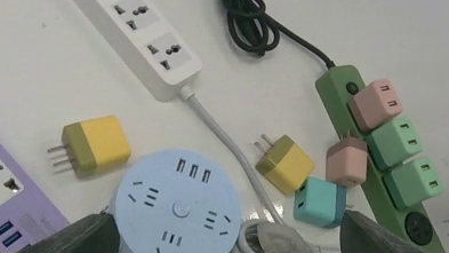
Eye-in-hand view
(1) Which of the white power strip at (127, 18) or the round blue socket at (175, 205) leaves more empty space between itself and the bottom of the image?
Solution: the white power strip
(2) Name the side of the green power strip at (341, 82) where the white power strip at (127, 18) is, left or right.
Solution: left
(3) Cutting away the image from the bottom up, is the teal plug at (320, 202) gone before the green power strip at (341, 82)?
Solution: yes
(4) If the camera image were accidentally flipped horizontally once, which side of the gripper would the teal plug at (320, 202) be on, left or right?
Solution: left
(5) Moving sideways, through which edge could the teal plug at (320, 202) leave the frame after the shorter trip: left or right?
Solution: right
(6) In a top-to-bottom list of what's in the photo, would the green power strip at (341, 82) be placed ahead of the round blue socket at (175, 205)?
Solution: yes
